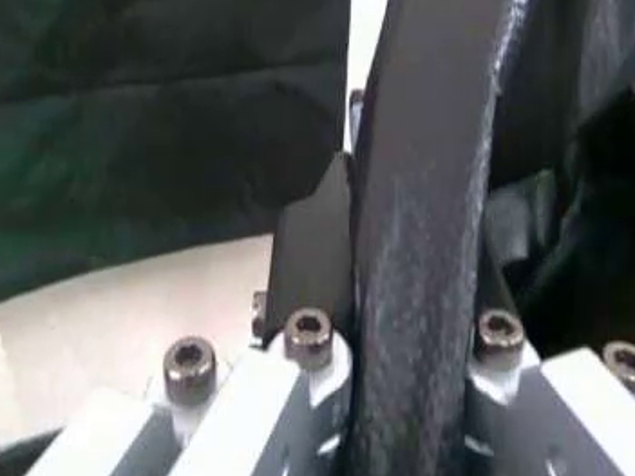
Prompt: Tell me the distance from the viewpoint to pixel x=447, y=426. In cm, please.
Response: It's roughly 8.4 centimeters from the lens.

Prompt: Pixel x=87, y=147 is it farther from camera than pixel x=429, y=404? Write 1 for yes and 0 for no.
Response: 1

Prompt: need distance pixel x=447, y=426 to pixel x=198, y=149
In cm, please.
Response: That's roughly 41.6 centimeters.

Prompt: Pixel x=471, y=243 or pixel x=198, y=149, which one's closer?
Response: Pixel x=471, y=243 is closer to the camera.

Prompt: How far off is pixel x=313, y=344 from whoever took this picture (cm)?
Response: Around 8.5 centimeters.

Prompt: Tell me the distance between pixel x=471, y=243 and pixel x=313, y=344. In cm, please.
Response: roughly 2.6 centimeters

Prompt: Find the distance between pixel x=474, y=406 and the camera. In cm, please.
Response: The camera is 8.5 centimeters from pixel x=474, y=406.

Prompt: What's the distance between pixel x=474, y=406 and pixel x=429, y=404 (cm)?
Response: Around 0.7 centimeters.

